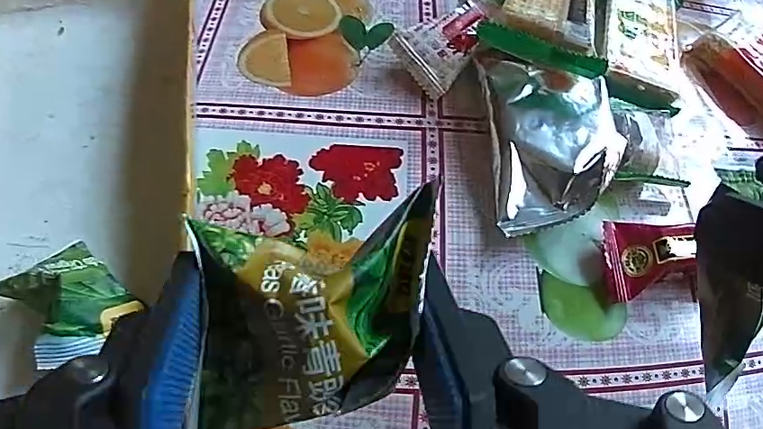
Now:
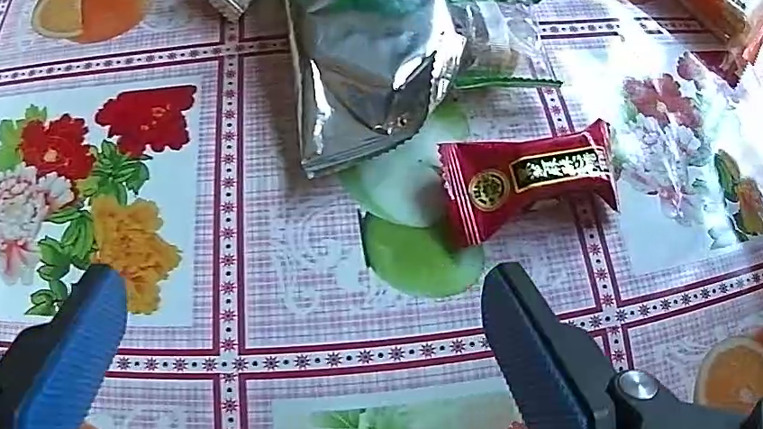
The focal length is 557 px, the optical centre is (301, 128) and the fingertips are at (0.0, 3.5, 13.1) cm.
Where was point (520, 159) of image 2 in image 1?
[661, 238]
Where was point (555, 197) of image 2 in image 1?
[682, 271]
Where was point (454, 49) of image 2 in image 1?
[618, 147]
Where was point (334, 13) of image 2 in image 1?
[527, 106]
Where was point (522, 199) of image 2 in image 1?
[660, 270]
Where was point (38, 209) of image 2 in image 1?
[252, 234]
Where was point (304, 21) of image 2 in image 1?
[502, 109]
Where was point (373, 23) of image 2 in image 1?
[558, 119]
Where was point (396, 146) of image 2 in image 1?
[570, 220]
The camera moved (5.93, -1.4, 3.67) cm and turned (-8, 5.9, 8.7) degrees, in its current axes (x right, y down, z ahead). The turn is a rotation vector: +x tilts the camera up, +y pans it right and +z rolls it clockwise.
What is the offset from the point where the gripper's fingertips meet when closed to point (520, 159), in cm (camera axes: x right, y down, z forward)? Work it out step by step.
In image 1: (661, 238)
Lens distortion: too large to triangulate
Estimated depth: about 16.9 cm
Right of the camera: about 7.0 cm
Down from the camera: about 1.0 cm
Offset = (right, down, depth) - fingertips = (7.0, 1.0, 16.9) - (0.0, 3.5, 13.1) = (7.0, -2.5, 3.8) cm
Between the fingers? no
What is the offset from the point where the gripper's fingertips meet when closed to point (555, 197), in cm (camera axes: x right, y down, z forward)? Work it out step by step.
In image 1: (682, 271)
Lens distortion: too large to triangulate
Estimated depth: about 16.7 cm
Right of the camera: about 8.3 cm
Down from the camera: about 2.3 cm
Offset = (right, down, depth) - fingertips = (8.3, 2.3, 16.7) - (0.0, 3.5, 13.1) = (8.3, -1.2, 3.6) cm
Between the fingers? no
